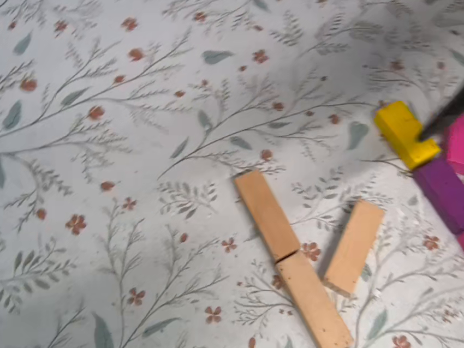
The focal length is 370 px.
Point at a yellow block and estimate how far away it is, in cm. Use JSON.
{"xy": [403, 132], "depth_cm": 33.4}
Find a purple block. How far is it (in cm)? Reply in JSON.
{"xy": [447, 195], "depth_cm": 31.3}
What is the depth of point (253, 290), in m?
0.293
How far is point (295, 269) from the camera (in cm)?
28.5
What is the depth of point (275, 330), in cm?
28.2
